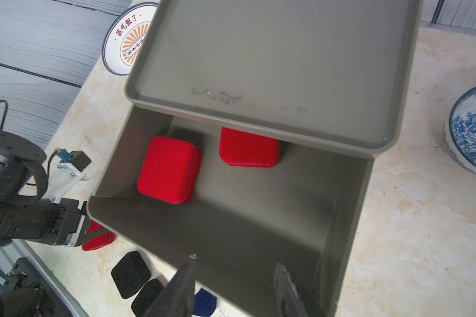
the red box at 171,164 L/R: left
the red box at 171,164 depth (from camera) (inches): 7.1
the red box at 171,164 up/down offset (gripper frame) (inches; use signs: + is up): 0.1
